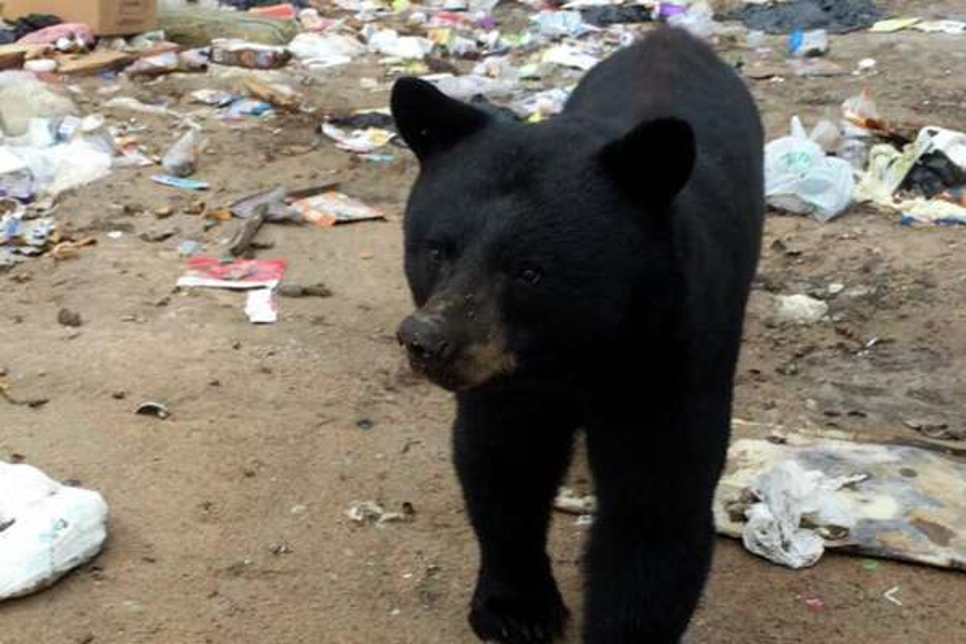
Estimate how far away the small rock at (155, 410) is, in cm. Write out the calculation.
Opposite edges: (136, 407), (170, 413)
True size ≈ 10.3 cm
Size in pixels = √((170 − 136)² + (413 − 407)²) = 35 px
Focal length ≈ 1340 px
Depth = focal length × true size / size in pixels = 1340 × 10.3 / 35 = 394.3 cm
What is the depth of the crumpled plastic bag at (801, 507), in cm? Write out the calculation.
Opposite edges: (750, 494), (855, 521)
True size ≈ 28.2 cm
Size in pixels = √((855 − 750)² + (521 − 494)²) = 108 px
Depth = focal length × true size / size in pixels = 1340 × 28.2 / 108 = 349.9 cm
